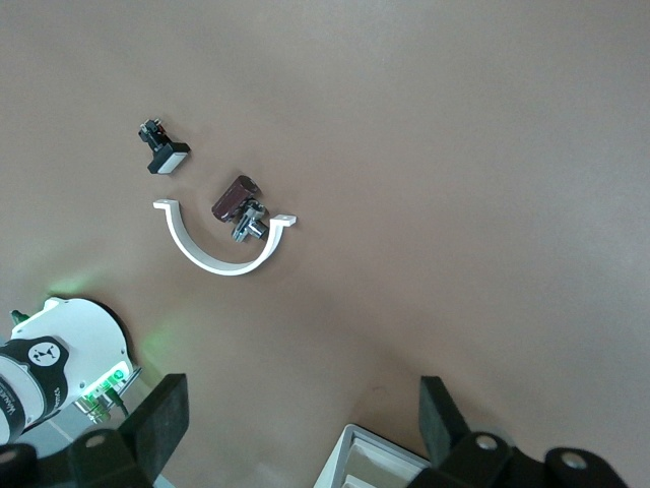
Point (634, 361) appears at a camera distance of 456 millimeters.
The real-world distance between point (280, 128) and point (54, 227) is approximately 421 millimeters.
Point (218, 107) is at a depth of 483 millimeters.
